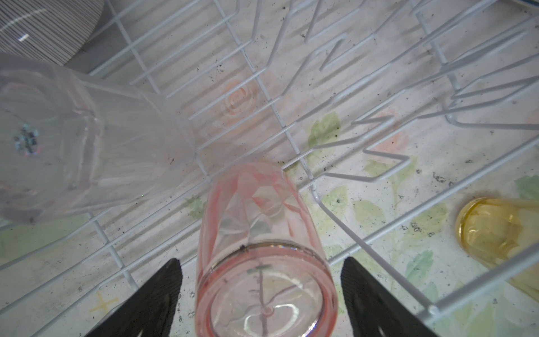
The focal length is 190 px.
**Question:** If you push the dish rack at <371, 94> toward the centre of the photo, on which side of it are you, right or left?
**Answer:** right

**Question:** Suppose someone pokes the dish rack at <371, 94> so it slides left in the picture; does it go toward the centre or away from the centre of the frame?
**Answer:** toward the centre

